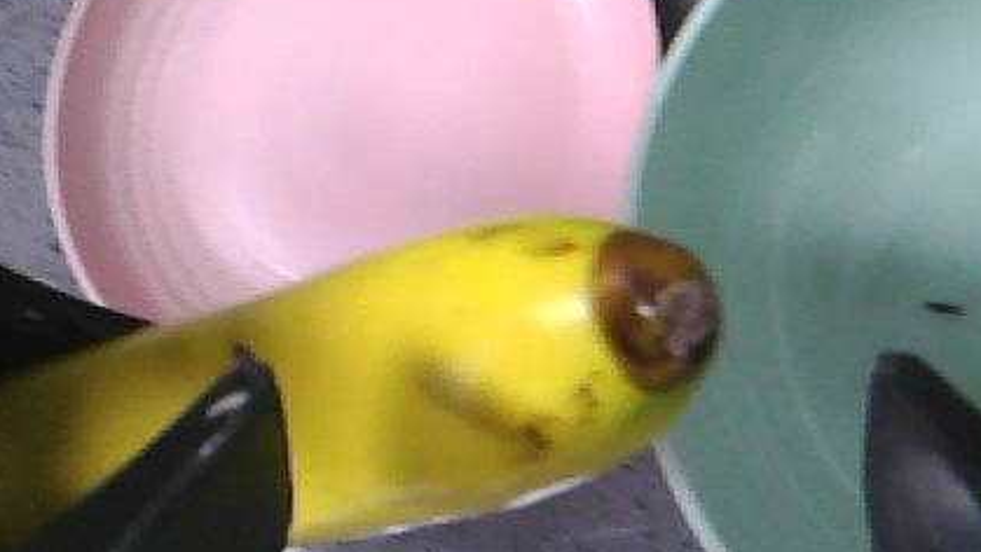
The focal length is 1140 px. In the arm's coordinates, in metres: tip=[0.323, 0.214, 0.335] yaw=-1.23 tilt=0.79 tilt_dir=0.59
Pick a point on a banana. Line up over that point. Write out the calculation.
Banana: pixel (474, 368)
Where the gripper would land: (607, 457)
Gap right in the picture ≈ -0.015 m
Gap up in the picture ≈ 0.011 m
Picture right, in the arm's axes = (cos(yaw), sin(yaw)) = (cos(-1.23), sin(-1.23)) = (0.334, -0.942)
Picture up, in the arm's axes = (-sin(yaw), cos(yaw)) = (0.942, 0.334)
Move = gap right · picture right + gap up · picture up = -0.015 · (0.334, -0.942) + 0.011 · (0.942, 0.334) = (0.005, 0.018) m
Goal = tip + move = (0.323, 0.214) + (0.005, 0.018) = (0.328, 0.232) m
Distance to move = √(0.005² + 0.018²) = 0.019 m
Lined up already (within 0.02 m)? 0.019 < 0.02, so yes
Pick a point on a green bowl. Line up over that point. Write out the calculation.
Green bowl: pixel (979, 118)
Where the gripper would land: (607, 457)
Gap right in the picture ≈ 0.069 m
Gap up in the picture ≈ 0.103 m
Picture right, in the arm's axes = (cos(yaw), sin(yaw)) = (cos(-1.23), sin(-1.23)) = (0.334, -0.942)
Picture up, in the arm's axes = (-sin(yaw), cos(yaw)) = (0.942, 0.334)
Move = gap right · picture right + gap up · picture up = 0.069 · (0.334, -0.942) + 0.103 · (0.942, 0.334) = (0.120, -0.031) m
Goal = tip + move = (0.323, 0.214) + (0.120, -0.031) = (0.443, 0.183) m
Distance to move = √(0.120² + (-0.031)²) = 0.124 m
Lined up already (within 0.02 m)? 0.124 ≥ 0.02, so no
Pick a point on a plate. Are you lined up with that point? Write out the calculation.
Plate: pixel (364, 33)
Where the gripper would land: (607, 457)
Gap right in the picture ≈ -0.111 m
Gap up in the picture ≈ 0.158 m
Picture right, in the arm's axes = (cos(yaw), sin(yaw)) = (cos(-1.23), sin(-1.23)) = (0.334, -0.942)
Picture up, in the arm's axes = (-sin(yaw), cos(yaw)) = (0.942, 0.334)
Move = gap right · picture right + gap up · picture up = -0.111 · (0.334, -0.942) + 0.158 · (0.942, 0.334) = (0.112, 0.157) m
Goal = tip + move = (0.323, 0.214) + (0.112, 0.157) = (0.435, 0.371) m
Distance to move = √(0.112² + 0.157²) = 0.193 m
Lined up (within 0.02 m)? 0.193 ≥ 0.02, so no
